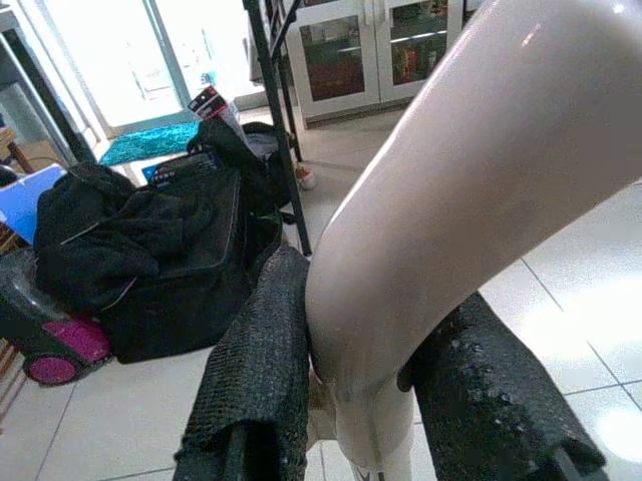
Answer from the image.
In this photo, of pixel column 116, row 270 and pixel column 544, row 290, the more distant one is pixel column 544, row 290.
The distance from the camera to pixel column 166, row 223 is 85.8 centimeters.
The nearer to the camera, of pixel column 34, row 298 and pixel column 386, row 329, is pixel column 386, row 329.
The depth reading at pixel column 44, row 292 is 83.4 centimeters.
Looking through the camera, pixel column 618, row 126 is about 5.7 centimeters away.
